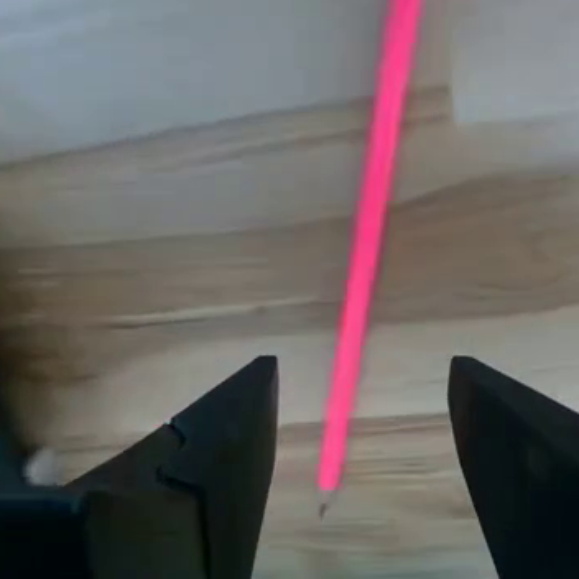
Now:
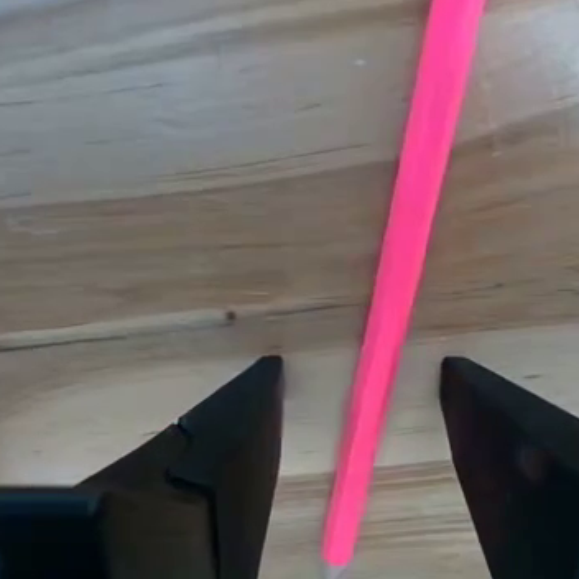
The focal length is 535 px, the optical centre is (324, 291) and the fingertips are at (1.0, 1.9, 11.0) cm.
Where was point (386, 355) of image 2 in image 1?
[356, 338]
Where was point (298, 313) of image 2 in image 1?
[302, 307]
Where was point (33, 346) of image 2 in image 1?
[142, 324]
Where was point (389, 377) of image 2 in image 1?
[358, 353]
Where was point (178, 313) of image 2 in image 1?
[229, 306]
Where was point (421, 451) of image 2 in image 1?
[387, 408]
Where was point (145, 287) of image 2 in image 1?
[208, 288]
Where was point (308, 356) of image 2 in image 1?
[306, 338]
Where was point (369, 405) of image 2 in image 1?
[345, 376]
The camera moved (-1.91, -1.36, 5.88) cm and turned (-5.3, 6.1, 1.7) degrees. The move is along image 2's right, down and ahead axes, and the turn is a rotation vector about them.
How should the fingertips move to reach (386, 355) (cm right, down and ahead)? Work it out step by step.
In image 1: (356, 338)
Lens distortion: small
Corrected for the turn = (356, 338) rotated by (5.3, -6.1, -1.7) degrees = (300, 288)
Shift in x = 300 - 386 = -86 px
Pixels from centre = 300 - 324 = -24 px
Depth = (focal length * move right - pixels from centre * move ahead) / shift = (535 * (-1.91) - (-24) * 5.88) / (-86) = (-1021.85 - (-141.12)) / (-86) = -880.73 / (-86) = 10.2 cm
Right of the camera = (x - centre x) * depth / focal length = (386 - 324) * 10.2 / 535 = 1.2 cm
Down from the camera = (y - centre y) * depth / focal length = (355 - 291) * 10.2 / 535 = 1.2 cm
Offset = (right, down, depth) - fingertips = (1.2, 1.2, 10.2) - (1.0, 1.9, 11.0) = (0.2, -0.7, -0.8) cm
Between the fingers? yes
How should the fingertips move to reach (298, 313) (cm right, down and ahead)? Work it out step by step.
In image 1: (302, 307)
Lens distortion: small
Corrected for the turn = (302, 307) rotated by (5.3, -6.1, -1.7) degrees = (244, 259)
Shift in x = 244 - 298 = -54 px
Pixels from centre = 244 - 324 = -80 px
Depth = (focal length * move right - pixels from centre * move ahead) / shift = (535 * (-1.91) - (-80) * 5.88) / (-54) = (-1021.85 - (-470.4)) / (-54) = -551.45 / (-54) = 10.2 cm
Right of the camera = (x - centre x) * depth / focal length = (298 - 324) * 10.2 / 535 = -0.5 cm
Down from the camera = (y - centre y) * depth / focal length = (313 - 291) * 10.2 / 535 = 0.4 cm
Offset = (right, down, depth) - fingertips = (-0.5, 0.4, 10.2) - (1.0, 1.9, 11.0) = (-1.5, -1.5, -0.8) cm
Between the fingers? maybe
